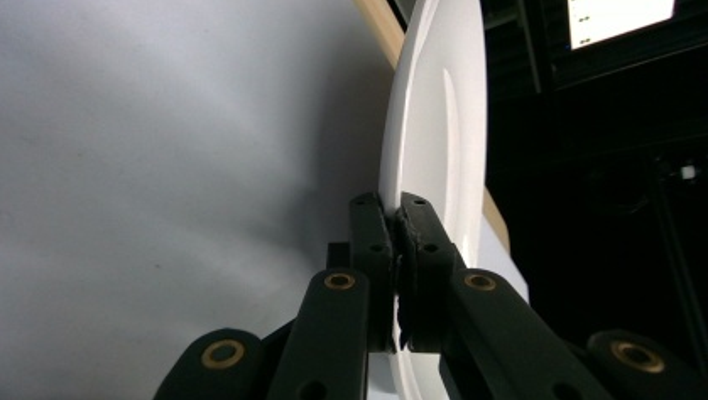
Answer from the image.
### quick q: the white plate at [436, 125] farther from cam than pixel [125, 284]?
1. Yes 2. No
1. Yes

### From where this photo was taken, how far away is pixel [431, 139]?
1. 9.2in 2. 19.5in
1. 9.2in

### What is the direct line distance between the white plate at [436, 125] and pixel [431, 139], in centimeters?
1.0cm

